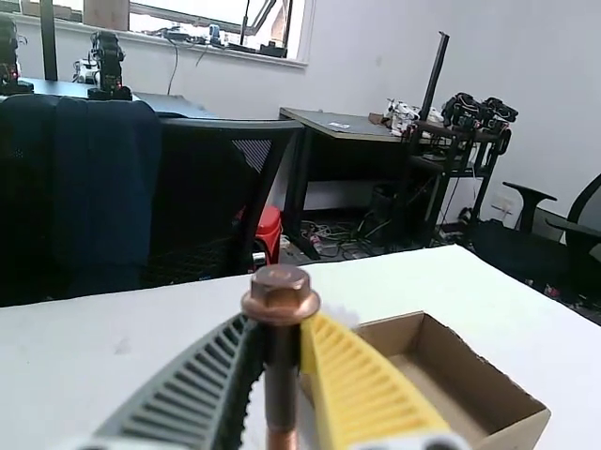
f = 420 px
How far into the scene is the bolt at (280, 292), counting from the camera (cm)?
about 10.5 centimeters
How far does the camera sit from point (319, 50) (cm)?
about 241.7 centimeters
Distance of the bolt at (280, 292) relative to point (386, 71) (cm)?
about 275.6 centimeters
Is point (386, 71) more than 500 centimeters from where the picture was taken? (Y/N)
N
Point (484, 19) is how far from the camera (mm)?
about 2624 millimeters
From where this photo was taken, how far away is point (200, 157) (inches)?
about 23.6 inches
